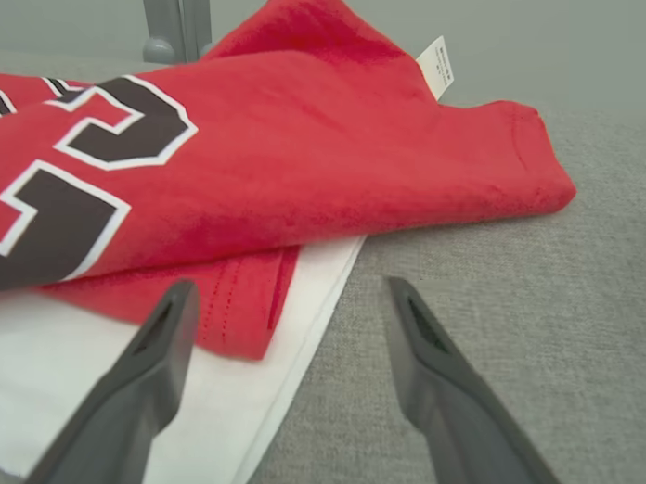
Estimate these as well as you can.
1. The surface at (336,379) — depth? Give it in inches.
5.6 inches
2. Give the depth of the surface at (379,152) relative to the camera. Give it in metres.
0.189 metres
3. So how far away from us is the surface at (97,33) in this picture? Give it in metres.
0.520 metres
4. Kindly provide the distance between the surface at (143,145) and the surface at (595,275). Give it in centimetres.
17.7 centimetres
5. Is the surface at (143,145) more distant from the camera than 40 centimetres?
No
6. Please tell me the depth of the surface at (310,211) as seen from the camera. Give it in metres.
0.158 metres
